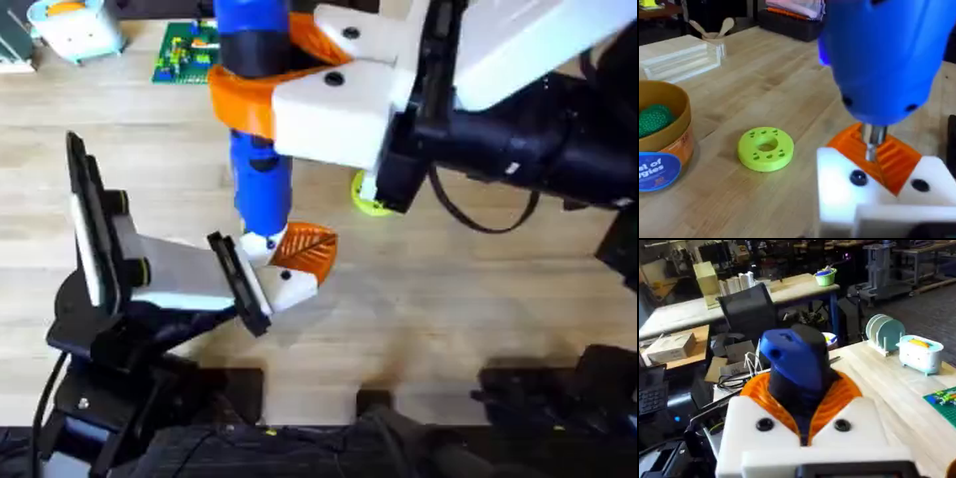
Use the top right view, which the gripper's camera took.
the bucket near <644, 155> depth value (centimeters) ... 26.8
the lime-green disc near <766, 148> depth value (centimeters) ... 39.4
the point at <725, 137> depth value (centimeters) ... 41.8
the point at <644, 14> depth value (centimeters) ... 133.8
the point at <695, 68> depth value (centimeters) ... 59.5
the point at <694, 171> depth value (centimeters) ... 35.4
